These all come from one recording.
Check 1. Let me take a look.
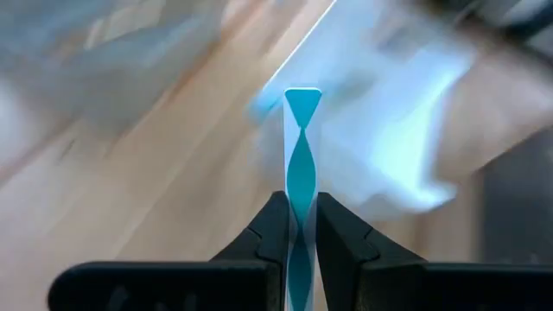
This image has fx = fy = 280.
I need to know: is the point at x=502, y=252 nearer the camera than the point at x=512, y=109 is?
Yes.
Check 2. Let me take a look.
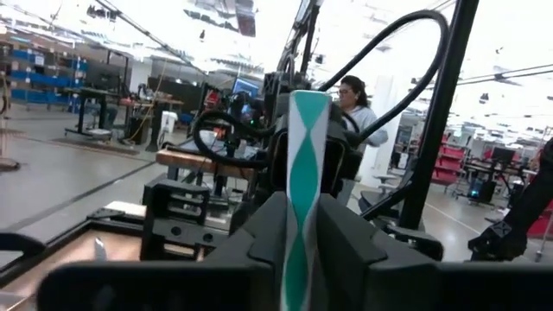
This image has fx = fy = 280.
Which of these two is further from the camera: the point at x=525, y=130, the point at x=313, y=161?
The point at x=525, y=130.
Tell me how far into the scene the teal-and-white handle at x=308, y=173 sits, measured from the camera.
94 millimetres.
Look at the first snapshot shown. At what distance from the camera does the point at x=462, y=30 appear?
467 millimetres.
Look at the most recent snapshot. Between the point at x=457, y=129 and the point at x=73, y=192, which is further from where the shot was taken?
The point at x=457, y=129.
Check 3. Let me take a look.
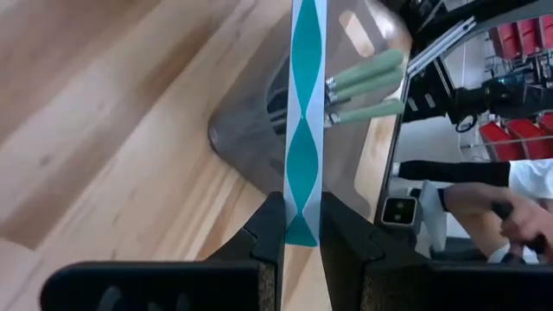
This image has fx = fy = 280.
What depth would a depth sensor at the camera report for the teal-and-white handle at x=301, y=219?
93 millimetres.
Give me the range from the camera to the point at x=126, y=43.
190 millimetres.
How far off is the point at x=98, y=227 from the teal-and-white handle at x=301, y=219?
138 millimetres.
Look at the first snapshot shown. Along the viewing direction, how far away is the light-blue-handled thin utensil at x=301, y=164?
100 millimetres.
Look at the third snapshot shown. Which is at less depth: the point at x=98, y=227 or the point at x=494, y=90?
The point at x=98, y=227.
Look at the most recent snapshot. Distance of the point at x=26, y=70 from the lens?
151 millimetres.
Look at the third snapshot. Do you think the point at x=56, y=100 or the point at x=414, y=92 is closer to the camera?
The point at x=56, y=100.
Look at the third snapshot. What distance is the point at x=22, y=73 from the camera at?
150 millimetres.
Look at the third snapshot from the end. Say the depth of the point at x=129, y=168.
207 millimetres.
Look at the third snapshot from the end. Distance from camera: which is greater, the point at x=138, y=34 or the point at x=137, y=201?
The point at x=138, y=34.
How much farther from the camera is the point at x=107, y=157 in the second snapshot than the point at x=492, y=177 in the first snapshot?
4286 millimetres.
